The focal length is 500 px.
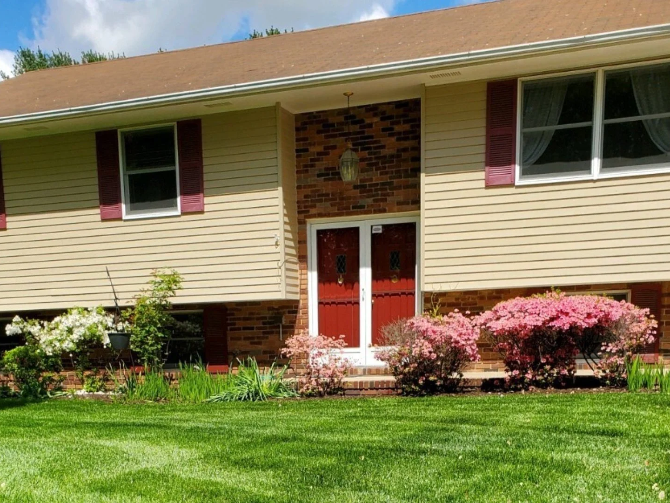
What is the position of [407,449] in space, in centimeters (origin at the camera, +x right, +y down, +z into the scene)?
(50, 139, 354)

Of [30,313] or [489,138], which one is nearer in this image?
[489,138]

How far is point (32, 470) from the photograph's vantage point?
10.6ft

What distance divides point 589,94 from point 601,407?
144 inches

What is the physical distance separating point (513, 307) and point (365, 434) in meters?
2.74

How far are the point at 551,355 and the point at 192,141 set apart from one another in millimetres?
5340

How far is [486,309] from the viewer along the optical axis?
6852 mm

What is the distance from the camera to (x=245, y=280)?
22.4ft

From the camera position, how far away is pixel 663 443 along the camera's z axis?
343 centimetres

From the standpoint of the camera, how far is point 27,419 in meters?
5.14

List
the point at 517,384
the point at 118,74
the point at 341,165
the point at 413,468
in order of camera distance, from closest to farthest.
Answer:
the point at 413,468
the point at 517,384
the point at 341,165
the point at 118,74

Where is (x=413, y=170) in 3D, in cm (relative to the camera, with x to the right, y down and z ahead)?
(109, -114, 706)

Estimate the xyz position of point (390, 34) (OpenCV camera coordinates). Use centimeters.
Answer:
(84, -334, 771)

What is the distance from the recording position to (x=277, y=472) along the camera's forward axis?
3.16 m

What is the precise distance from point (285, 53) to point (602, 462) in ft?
22.3

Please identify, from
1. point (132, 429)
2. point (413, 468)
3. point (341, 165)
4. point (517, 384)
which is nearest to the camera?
point (413, 468)

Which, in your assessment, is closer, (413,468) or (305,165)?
(413,468)

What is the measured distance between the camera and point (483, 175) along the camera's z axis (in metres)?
6.35

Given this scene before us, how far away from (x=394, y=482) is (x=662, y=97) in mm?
5509

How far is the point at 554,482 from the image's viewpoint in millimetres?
2866

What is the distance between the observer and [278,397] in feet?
20.6

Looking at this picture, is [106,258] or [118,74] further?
[118,74]

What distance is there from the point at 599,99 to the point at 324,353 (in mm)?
4461
